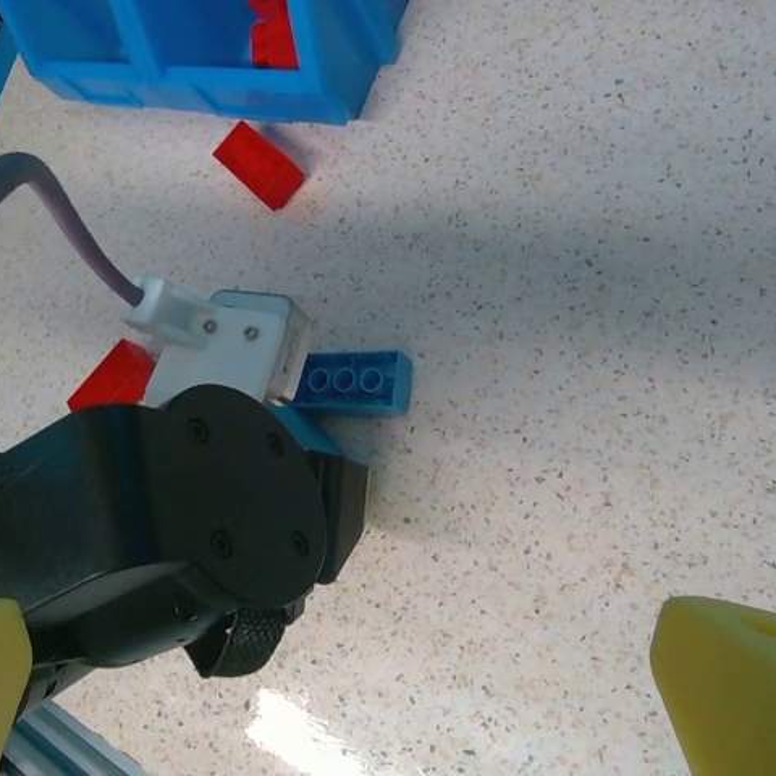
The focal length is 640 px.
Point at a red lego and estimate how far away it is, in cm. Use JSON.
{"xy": [264, 168], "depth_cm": 41.3}
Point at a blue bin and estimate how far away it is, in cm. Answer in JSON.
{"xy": [177, 55], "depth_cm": 43.7}
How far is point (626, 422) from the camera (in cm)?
29.5
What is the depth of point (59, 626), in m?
0.144
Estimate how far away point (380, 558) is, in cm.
33.4
